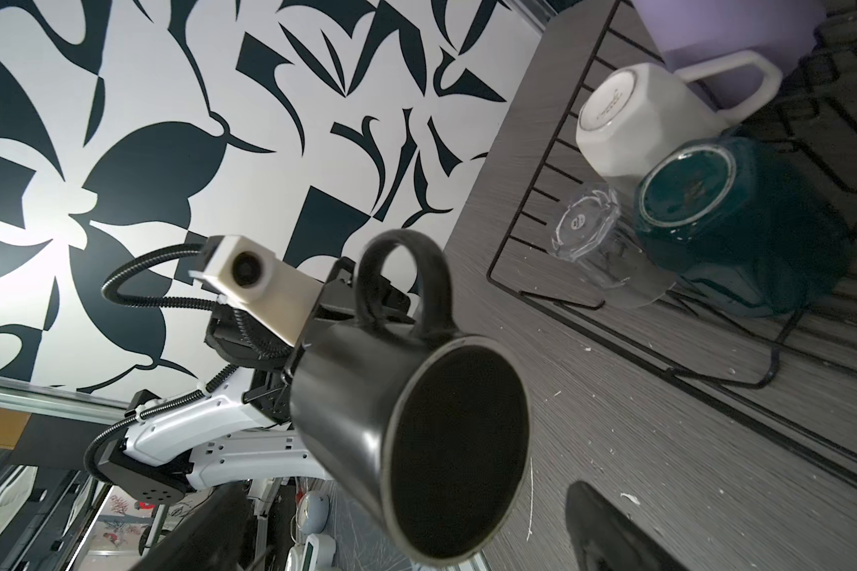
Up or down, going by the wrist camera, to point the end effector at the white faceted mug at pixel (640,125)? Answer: up
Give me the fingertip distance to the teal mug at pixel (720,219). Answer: 200mm
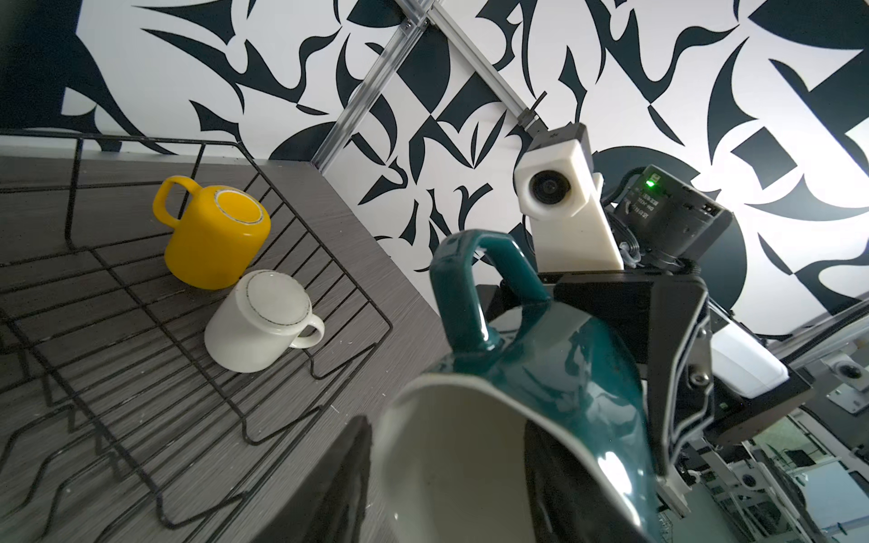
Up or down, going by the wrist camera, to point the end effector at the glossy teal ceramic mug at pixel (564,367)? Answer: up
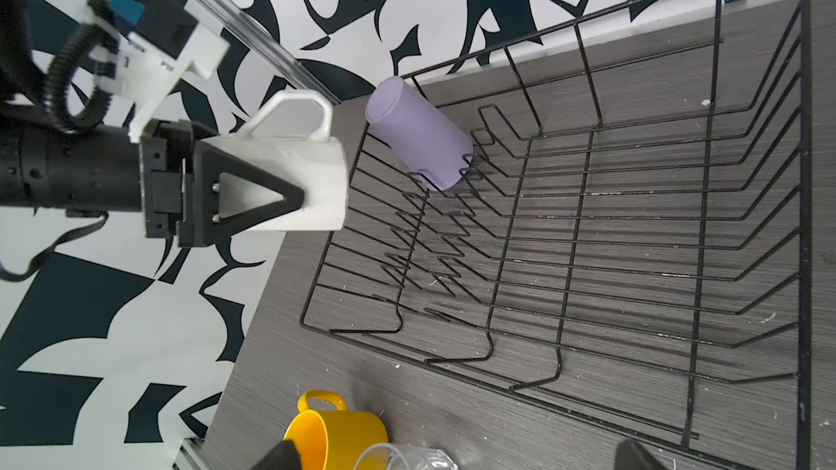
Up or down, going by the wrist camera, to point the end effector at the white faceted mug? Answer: up
